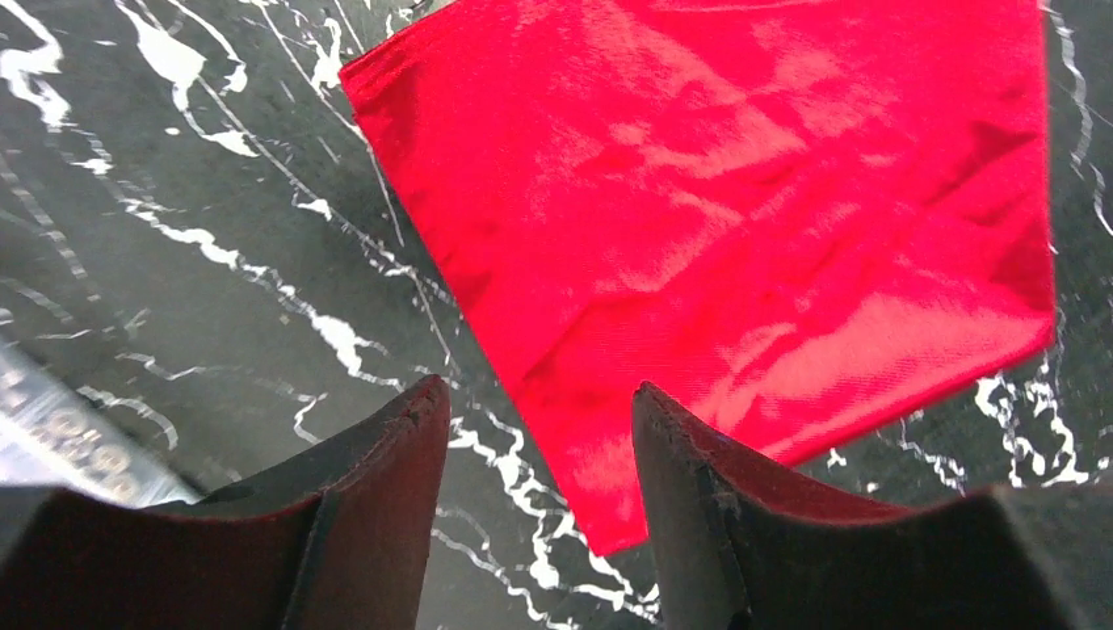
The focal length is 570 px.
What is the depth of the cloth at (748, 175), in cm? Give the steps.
Physical size ≈ 24.0 cm
Edge pixels: (464, 311), (1041, 36)
Apparent size = sqrt((1041 - 464)^2 + (311 - 36)^2) = 639 px
Depth = focal length * physical size / apparent size = 570 * 24.0 / 639 = 21.4 cm
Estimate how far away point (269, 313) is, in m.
0.216
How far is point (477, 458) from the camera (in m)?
0.257
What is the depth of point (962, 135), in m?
0.220
